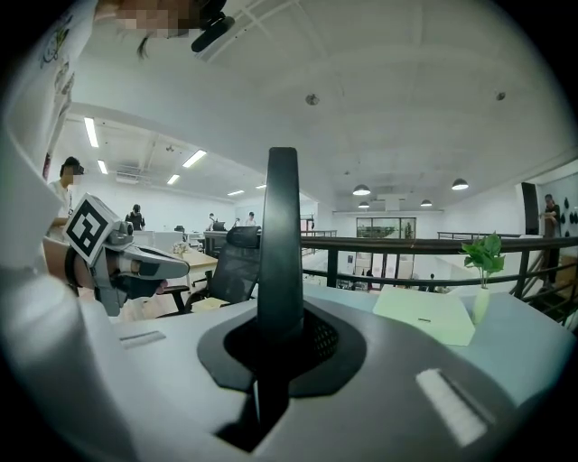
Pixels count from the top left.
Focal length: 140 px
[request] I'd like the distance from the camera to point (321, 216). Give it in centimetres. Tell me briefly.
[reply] Looking through the camera, point (321, 216) is about 553.2 centimetres away.
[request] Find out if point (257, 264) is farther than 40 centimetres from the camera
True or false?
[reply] True
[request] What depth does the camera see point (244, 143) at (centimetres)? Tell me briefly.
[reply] Point (244, 143) is at a depth of 193.1 centimetres.
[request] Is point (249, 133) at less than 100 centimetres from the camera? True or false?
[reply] False
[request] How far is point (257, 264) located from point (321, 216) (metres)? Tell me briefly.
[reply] The Euclidean distance from point (257, 264) to point (321, 216) measures 4.976 metres.
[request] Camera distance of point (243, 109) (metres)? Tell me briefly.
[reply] In camera coordinates, point (243, 109) has a depth of 1.693 metres.
